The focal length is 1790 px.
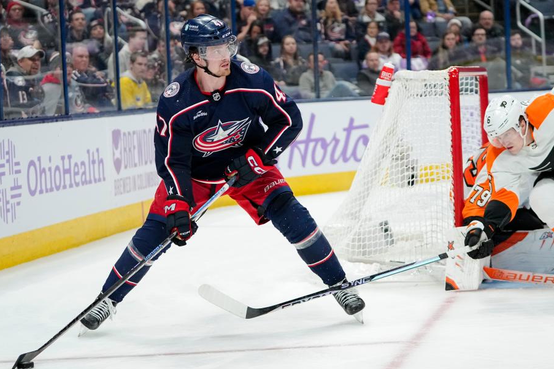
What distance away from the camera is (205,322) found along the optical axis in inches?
260

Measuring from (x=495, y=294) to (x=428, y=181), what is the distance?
1.47m

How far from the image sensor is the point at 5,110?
9.20 metres

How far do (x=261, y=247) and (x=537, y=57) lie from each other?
635 cm

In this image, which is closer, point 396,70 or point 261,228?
point 261,228

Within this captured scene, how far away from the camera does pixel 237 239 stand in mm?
10274

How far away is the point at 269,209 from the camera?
6.29 meters

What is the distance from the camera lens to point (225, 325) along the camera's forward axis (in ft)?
21.1

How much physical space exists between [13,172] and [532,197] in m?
3.20

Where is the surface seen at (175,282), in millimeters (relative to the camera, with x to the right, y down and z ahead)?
(-461, 446, 8134)

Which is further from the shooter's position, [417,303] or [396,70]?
[396,70]

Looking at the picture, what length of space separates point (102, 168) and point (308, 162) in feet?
11.6

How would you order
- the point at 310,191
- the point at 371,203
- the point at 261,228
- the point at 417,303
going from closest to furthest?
the point at 417,303
the point at 371,203
the point at 261,228
the point at 310,191

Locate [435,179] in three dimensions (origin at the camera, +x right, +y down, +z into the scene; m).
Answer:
(0.72, -0.02, 8.05)

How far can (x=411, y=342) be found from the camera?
18.7ft

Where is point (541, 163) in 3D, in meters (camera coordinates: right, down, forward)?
(0.99, -0.08, 6.71)

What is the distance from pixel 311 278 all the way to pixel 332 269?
5.21 ft

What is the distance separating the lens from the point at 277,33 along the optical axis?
47.8 ft

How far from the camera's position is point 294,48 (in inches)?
573

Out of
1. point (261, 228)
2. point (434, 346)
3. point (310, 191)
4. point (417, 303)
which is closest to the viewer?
point (434, 346)

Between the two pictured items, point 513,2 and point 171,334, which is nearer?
point 171,334

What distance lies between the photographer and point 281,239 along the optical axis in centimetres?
1001

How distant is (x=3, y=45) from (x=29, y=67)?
53 cm
